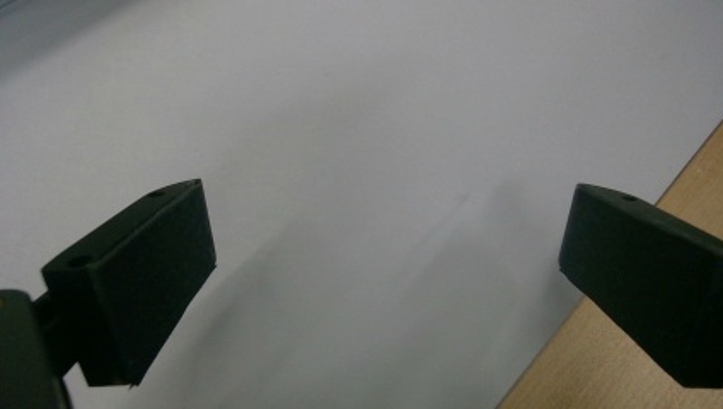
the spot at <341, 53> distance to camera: 15.2 centimetres
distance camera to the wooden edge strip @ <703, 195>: 13.3 centimetres
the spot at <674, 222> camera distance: 6.7 centimetres
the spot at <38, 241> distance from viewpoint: 12.2 centimetres
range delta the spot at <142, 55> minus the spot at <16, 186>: 2.3 centimetres
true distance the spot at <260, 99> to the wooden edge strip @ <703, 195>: 16.8 centimetres
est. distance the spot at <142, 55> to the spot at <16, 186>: 6.8 centimetres
